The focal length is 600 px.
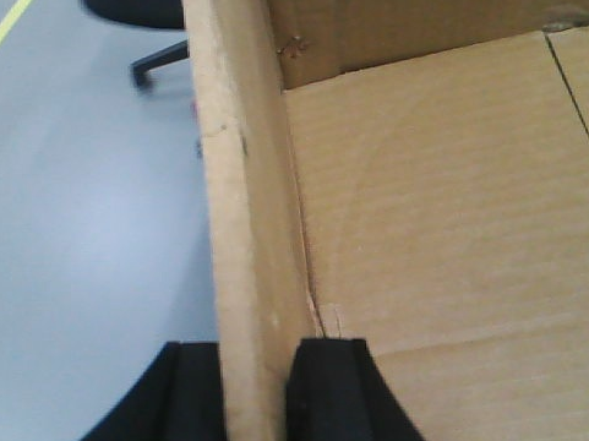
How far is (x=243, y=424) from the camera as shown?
0.090 metres

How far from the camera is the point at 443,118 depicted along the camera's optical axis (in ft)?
1.014

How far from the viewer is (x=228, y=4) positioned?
0.169 meters

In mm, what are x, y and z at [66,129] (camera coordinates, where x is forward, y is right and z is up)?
(1634, -628, 252)

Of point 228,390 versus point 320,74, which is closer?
point 228,390

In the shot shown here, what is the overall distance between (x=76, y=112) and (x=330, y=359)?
1729 mm

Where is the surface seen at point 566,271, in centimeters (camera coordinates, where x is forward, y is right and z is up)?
(28.0, 12.0, -2.2)

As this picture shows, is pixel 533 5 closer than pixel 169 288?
Yes

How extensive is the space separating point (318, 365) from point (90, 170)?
4.936ft

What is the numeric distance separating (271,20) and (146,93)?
4.768 feet

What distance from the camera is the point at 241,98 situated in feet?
0.474

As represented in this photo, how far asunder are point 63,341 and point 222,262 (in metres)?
1.239

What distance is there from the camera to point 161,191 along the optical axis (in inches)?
57.94

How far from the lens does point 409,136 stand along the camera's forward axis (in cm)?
30.7

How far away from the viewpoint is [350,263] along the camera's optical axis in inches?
12.05

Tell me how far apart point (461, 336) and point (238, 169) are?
0.182 metres

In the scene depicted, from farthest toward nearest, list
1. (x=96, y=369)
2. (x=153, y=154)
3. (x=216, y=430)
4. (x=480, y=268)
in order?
(x=153, y=154) > (x=96, y=369) > (x=480, y=268) > (x=216, y=430)

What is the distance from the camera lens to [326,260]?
0.299 metres

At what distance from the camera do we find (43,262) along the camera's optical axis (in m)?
1.355

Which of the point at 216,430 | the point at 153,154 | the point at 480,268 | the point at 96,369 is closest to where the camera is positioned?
the point at 216,430

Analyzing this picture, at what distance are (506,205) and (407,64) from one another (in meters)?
0.088

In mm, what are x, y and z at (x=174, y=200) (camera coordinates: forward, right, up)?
(1446, -290, 49)
